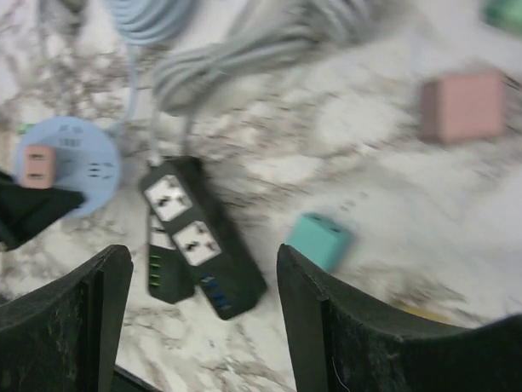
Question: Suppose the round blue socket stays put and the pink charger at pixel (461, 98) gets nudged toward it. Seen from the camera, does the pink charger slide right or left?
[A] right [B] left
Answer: [B] left

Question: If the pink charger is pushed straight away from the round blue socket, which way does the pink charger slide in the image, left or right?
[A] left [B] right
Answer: [B] right

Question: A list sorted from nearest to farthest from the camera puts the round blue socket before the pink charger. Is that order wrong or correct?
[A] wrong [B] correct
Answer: [A] wrong

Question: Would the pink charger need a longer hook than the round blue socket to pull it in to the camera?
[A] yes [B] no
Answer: [B] no

